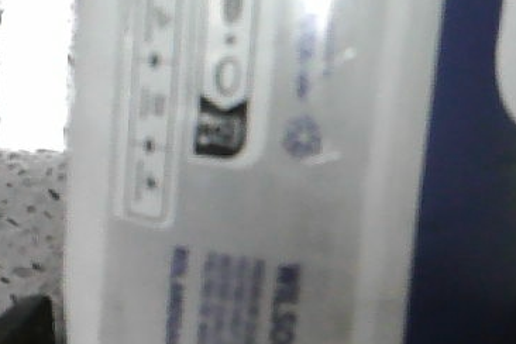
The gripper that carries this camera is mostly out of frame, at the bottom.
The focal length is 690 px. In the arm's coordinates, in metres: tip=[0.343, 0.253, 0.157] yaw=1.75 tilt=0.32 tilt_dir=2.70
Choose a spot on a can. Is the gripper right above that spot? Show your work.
Can: pixel (326, 17)
Where the gripper would land: (290, 339)
Gap right in the picture ≈ -0.003 m
Gap up in the picture ≈ 0.049 m
Picture right, in the arm's axes = (cos(yaw), sin(yaw)) = (cos(1.75), sin(1.75)) = (-0.178, 0.984)
Picture up, in the arm's axes = (-sin(yaw), cos(yaw)) = (-0.984, -0.178)
Move = gap right * picture right + gap up * picture up = -0.003 * (-0.178, 0.984) + 0.049 * (-0.984, -0.178) = (-0.048, -0.012) m
New position = tip + move = (0.343, 0.253) + (-0.048, -0.012) = (0.295, 0.241) m
Length of the move = sqrt((-0.048)^2 + (-0.012)^2) = 0.049 m
Lined up (within 0.02 m)? 0.049 >= 0.02, so no
